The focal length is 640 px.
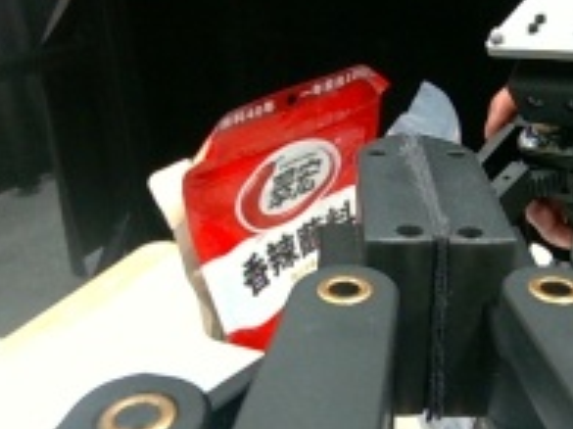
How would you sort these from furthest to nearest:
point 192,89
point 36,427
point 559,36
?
point 192,89 → point 36,427 → point 559,36

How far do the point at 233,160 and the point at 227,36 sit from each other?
2.890 ft

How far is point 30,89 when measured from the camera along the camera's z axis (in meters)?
2.671

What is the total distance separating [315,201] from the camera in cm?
45.9

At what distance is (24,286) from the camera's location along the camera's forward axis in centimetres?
204.5

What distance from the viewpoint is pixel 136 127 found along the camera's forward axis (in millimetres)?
1440

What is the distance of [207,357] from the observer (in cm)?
52.7

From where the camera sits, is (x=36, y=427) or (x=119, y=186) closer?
(x=36, y=427)

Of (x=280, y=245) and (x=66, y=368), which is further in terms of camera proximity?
(x=66, y=368)

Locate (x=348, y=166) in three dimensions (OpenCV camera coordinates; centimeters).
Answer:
(4.6, -3.5, 46.0)

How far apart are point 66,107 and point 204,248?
1.225 metres

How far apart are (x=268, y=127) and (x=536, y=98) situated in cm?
17.0

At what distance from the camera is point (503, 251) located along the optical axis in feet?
0.278

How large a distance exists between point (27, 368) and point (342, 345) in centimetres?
52.3

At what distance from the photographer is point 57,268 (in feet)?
7.011

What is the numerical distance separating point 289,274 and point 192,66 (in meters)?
0.921

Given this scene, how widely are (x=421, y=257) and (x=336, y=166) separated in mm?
368

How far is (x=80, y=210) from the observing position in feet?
5.370

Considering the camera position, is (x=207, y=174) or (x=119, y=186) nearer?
(x=207, y=174)

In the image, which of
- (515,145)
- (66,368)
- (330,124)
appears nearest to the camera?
(515,145)

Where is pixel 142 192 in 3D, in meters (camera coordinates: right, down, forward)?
(-0.328, -0.051, 1.543)

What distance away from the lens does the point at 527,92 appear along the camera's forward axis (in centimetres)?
28.0

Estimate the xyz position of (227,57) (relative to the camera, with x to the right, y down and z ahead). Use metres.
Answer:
(-0.106, -0.297, 1.234)
